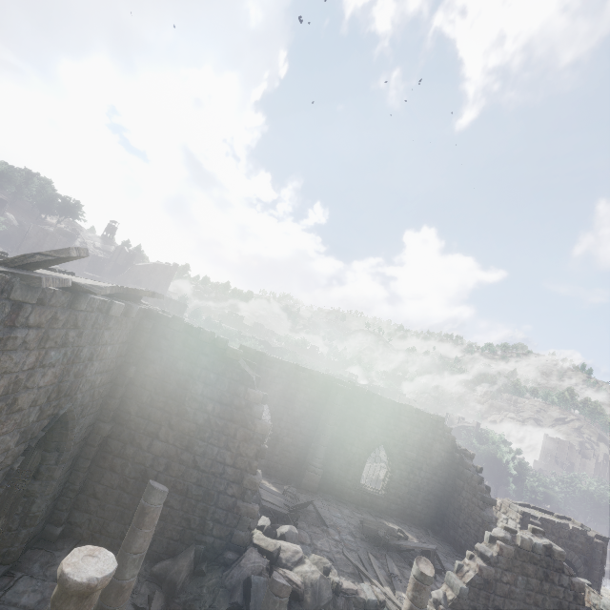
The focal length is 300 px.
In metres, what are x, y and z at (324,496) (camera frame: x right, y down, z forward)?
(1.20, 11.69, 18.66)

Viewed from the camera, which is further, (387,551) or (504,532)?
(387,551)

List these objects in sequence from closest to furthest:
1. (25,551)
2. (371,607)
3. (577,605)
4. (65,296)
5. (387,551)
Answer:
(65,296) < (25,551) < (371,607) < (577,605) < (387,551)

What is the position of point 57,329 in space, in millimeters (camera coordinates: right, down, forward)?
(-4878, 479, 6016)

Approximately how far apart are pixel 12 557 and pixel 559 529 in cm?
2855

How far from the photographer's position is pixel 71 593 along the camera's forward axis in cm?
345

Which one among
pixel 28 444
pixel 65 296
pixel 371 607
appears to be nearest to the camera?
pixel 65 296

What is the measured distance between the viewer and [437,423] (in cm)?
2095

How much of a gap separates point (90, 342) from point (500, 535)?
1466 cm

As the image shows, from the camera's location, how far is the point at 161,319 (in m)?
10.2

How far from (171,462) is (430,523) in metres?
18.7

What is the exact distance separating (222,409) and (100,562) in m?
6.29

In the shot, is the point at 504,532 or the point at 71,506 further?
the point at 504,532

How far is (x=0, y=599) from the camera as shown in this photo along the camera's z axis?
6.71 metres

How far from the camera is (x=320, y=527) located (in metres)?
14.7

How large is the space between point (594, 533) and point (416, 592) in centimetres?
2344

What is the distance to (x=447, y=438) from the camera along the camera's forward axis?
2095 cm

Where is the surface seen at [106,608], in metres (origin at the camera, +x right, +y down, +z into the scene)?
(-4.14, 6.32, 6.35)

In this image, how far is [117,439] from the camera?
945 cm

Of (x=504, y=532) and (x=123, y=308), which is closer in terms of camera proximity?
(x=123, y=308)

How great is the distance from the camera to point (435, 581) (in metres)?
13.7

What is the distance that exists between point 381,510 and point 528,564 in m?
10.1

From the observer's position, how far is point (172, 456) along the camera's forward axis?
958cm
